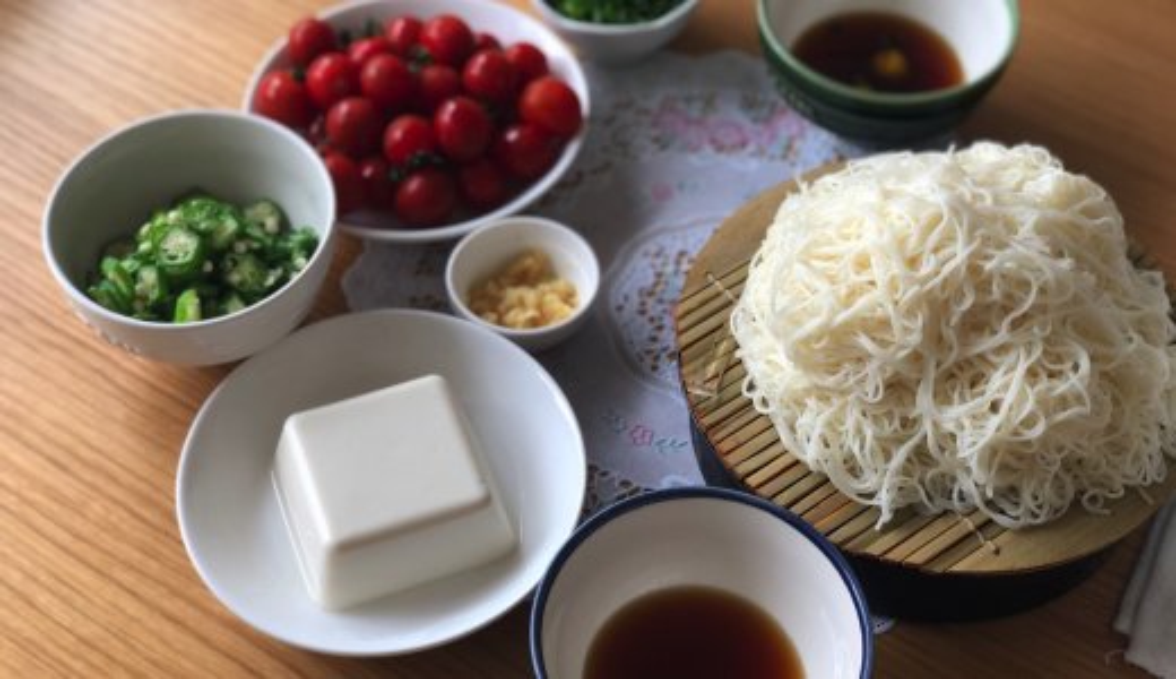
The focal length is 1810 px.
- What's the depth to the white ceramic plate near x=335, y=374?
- 75.2 centimetres
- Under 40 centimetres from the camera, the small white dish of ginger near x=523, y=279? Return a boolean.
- False
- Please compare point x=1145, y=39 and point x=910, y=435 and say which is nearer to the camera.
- Point x=910, y=435
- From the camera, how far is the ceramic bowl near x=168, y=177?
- 78.2 centimetres
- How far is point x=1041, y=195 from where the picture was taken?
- 70.2 centimetres
